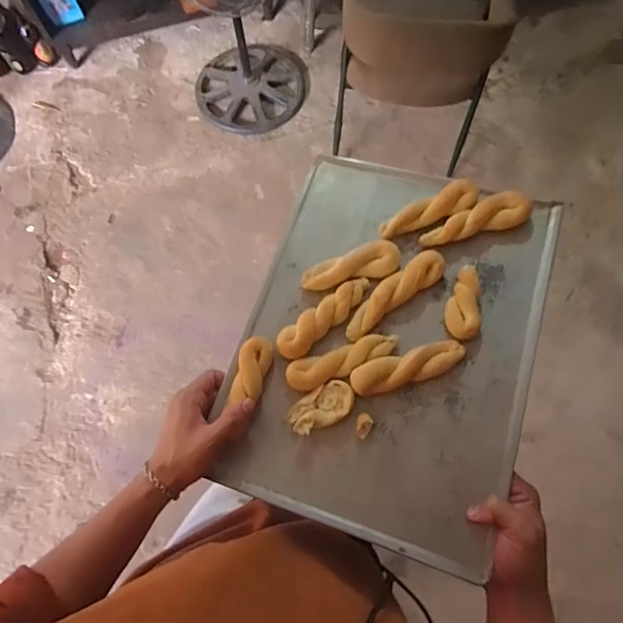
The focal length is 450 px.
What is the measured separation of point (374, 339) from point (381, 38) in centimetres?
132.7

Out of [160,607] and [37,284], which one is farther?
[37,284]

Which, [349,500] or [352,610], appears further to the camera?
[349,500]

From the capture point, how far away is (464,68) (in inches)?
57.88

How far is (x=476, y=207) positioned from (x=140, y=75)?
7.168ft

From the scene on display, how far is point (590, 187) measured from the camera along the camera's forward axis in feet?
6.31

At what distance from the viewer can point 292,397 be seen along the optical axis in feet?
1.76

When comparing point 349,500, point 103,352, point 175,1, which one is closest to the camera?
point 349,500

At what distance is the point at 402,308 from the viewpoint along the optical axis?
55.1 centimetres

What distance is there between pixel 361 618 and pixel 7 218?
2219 millimetres

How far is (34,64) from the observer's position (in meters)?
2.24

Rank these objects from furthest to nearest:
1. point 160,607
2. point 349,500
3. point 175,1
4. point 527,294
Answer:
point 175,1 > point 527,294 > point 349,500 > point 160,607

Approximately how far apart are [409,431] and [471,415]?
6.9 centimetres

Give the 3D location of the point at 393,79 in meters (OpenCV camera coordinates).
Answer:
(0.282, -0.801, 1.558)

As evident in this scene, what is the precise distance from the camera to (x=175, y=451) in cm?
47.1

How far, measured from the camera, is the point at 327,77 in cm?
210.8

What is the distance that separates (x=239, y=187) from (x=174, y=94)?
0.64 meters

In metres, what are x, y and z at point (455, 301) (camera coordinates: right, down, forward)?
(0.170, -0.012, 0.531)

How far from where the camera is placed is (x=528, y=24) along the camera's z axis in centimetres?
216.9

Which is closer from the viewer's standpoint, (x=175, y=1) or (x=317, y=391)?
(x=317, y=391)

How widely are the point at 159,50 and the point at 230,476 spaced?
2.36m

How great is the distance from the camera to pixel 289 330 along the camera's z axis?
531mm

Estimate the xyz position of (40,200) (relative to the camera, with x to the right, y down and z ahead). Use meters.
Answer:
(-1.206, -0.494, 2.008)
